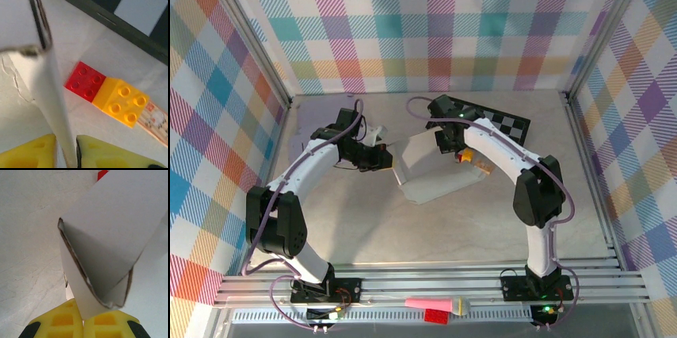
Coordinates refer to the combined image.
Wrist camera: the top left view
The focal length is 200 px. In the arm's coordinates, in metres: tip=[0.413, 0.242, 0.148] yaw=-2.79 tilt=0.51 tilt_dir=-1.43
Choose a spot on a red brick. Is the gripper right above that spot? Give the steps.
Red brick: at (84, 81)
Where the gripper would land: (52, 105)
Gap right in the image ≈ 0.031 m
Gap up in the image ≈ 0.027 m
Image right, in the arm's axes = (cos(yaw), sin(yaw)) = (cos(-2.79), sin(-2.79)) = (-0.939, -0.344)
Image up, in the arm's axes = (-sin(yaw), cos(yaw)) = (0.344, -0.939)
Move = gap right × image right + gap up × image up = 0.031 × (-0.939, -0.344) + 0.027 × (0.344, -0.939) = (-0.020, -0.036) m
New position = tip + move = (0.413, 0.242) + (-0.020, -0.036) = (0.393, 0.206) m
Distance to move = √((-0.020)² + (-0.036)²) = 0.041 m
Lined up (within 0.02 m)? 0.041 ≥ 0.02, so no
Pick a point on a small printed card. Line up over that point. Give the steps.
Small printed card: at (160, 124)
Where the gripper would land: (52, 105)
Gap right in the image ≈ 0.117 m
Gap up in the image ≈ -0.023 m
Image right, in the arm's axes = (cos(yaw), sin(yaw)) = (cos(-2.79), sin(-2.79)) = (-0.939, -0.344)
Image up, in the arm's axes = (-sin(yaw), cos(yaw)) = (0.344, -0.939)
Move = gap right × image right + gap up × image up = 0.117 × (-0.939, -0.344) + (-0.023) × (0.344, -0.939) = (-0.118, -0.019) m
New position = tip + move = (0.413, 0.242) + (-0.118, -0.019) = (0.295, 0.223) m
Distance to move = √((-0.118)² + (-0.019)²) = 0.120 m
Lined up to begin with (within 0.02 m)? 0.120 ≥ 0.02, so no
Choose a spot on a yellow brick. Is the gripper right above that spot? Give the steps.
Yellow brick: at (123, 100)
Where the gripper would land: (52, 105)
Gap right in the image ≈ 0.057 m
Gap up in the image ≈ 0.011 m
Image right, in the arm's axes = (cos(yaw), sin(yaw)) = (cos(-2.79), sin(-2.79)) = (-0.939, -0.344)
Image up, in the arm's axes = (-sin(yaw), cos(yaw)) = (0.344, -0.939)
Move = gap right × image right + gap up × image up = 0.057 × (-0.939, -0.344) + 0.011 × (0.344, -0.939) = (-0.050, -0.030) m
New position = tip + move = (0.413, 0.242) + (-0.050, -0.030) = (0.363, 0.212) m
Distance to move = √((-0.050)² + (-0.030)²) = 0.058 m
Lined up (within 0.02 m)? 0.058 ≥ 0.02, so no
